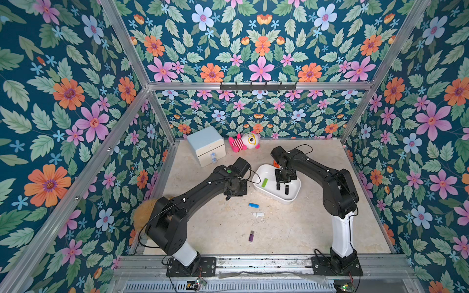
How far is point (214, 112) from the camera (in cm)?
110.7
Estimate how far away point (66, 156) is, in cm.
55.9
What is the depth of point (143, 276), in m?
0.743
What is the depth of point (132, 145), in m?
0.887
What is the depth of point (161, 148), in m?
1.144
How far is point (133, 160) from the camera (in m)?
0.879
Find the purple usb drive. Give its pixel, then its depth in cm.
(250, 238), 82.8 cm
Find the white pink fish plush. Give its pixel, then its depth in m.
(245, 141), 1.119 m
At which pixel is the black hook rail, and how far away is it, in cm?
(251, 87), 94.1 cm
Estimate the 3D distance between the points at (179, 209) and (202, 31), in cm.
74.1
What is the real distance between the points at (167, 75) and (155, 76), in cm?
6.4
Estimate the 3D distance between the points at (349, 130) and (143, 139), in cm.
125.4
